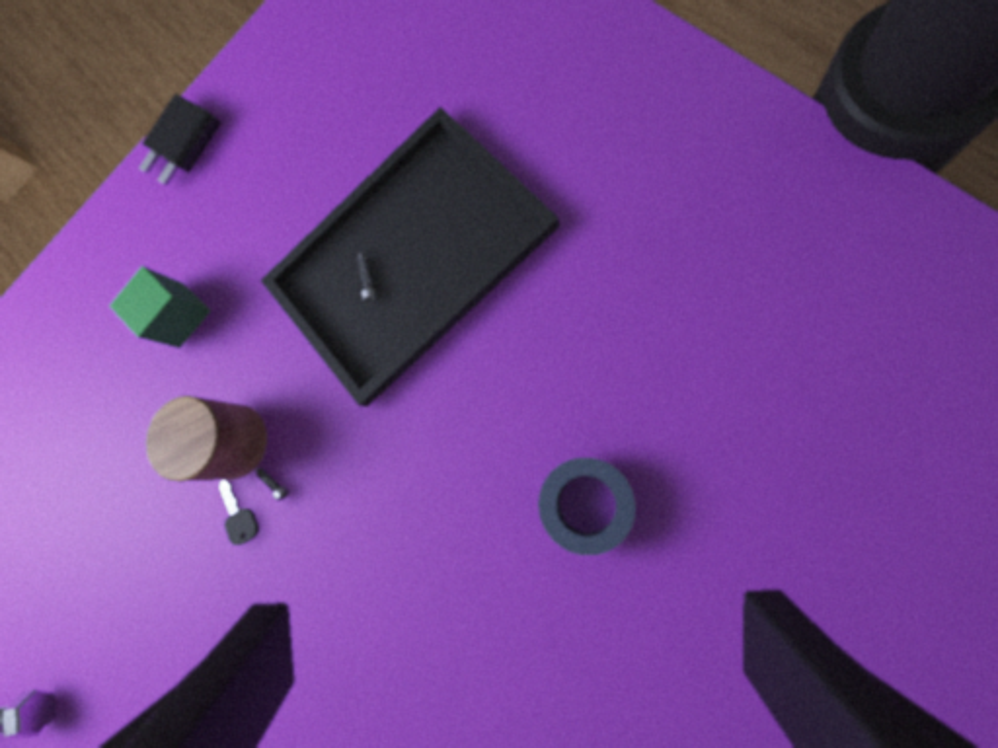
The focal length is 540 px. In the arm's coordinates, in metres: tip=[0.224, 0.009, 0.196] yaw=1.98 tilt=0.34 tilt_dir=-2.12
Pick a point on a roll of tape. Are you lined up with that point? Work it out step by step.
Roll of tape: at (570, 536)
Where the gripper would land: (587, 522)
Error right in the image: about -0.009 m
Error up in the image: about -0.006 m
Image right, in the arm's axes = (cos(yaw), sin(yaw)) = (cos(1.98), sin(1.98)) = (-0.398, 0.917)
Image up, in the arm's axes = (-sin(yaw), cos(yaw)) = (-0.917, -0.398)
Move = error right * image right + error up * image up = -0.009 * (-0.398, 0.917) + (-0.006) * (-0.917, -0.398) = (0.009, -0.006) m
Goal = tip + move = (0.224, 0.009) + (0.009, -0.006) = (0.233, 0.003) m
Length of the move = sqrt(0.009^2 + (-0.006)^2) = 0.011 m
Lined up (within 0.02 m)? 0.011 < 0.02, so yes
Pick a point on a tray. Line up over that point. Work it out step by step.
Tray: at (416, 254)
Where the gripper would land: (587, 522)
Error right in the image: about -0.102 m
Error up in the image: about 0.172 m
Image right, in the arm's axes = (cos(yaw), sin(yaw)) = (cos(1.98), sin(1.98)) = (-0.398, 0.917)
Image up, in the arm's axes = (-sin(yaw), cos(yaw)) = (-0.917, -0.398)
Move = error right * image right + error up * image up = -0.102 * (-0.398, 0.917) + 0.172 * (-0.917, -0.398) = (-0.117, -0.162) m
Goal = tip + move = (0.224, 0.009) + (-0.117, -0.162) = (0.107, -0.153) m
Length of the move = sqrt((-0.117)^2 + (-0.162)^2) = 0.200 m
Lined up to begin with (within 0.02 m)? 0.200 >= 0.02, so no
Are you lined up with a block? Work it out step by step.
Block: at (158, 308)
Where the gripper would land: (587, 522)
Error right in the image: about -0.268 m
Error up in the image: about 0.141 m
Image right, in the arm's axes = (cos(yaw), sin(yaw)) = (cos(1.98), sin(1.98)) = (-0.398, 0.917)
Image up, in the arm's axes = (-sin(yaw), cos(yaw)) = (-0.917, -0.398)
Move = error right * image right + error up * image up = -0.268 * (-0.398, 0.917) + 0.141 * (-0.917, -0.398) = (-0.023, -0.302) m
Goal = tip + move = (0.224, 0.009) + (-0.023, -0.302) = (0.201, -0.293) m
Length of the move = sqrt((-0.023)^2 + (-0.302)^2) = 0.303 m
Lined up (within 0.02 m)? 0.303 >= 0.02, so no
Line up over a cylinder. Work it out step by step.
Cylinder: at (205, 439)
Where the gripper would land: (587, 522)
Error right in the image: about -0.216 m
Error up in the image: about 0.053 m
Image right, in the arm's axes = (cos(yaw), sin(yaw)) = (cos(1.98), sin(1.98)) = (-0.398, 0.917)
Image up, in the arm's axes = (-sin(yaw), cos(yaw)) = (-0.917, -0.398)
Move = error right * image right + error up * image up = -0.216 * (-0.398, 0.917) + 0.053 * (-0.917, -0.398) = (0.037, -0.219) m
Goal = tip + move = (0.224, 0.009) + (0.037, -0.219) = (0.261, -0.210) m
Length of the move = sqrt(0.037^2 + (-0.219)^2) = 0.222 m
Lined up to begin with (within 0.02 m)? 0.222 >= 0.02, so no
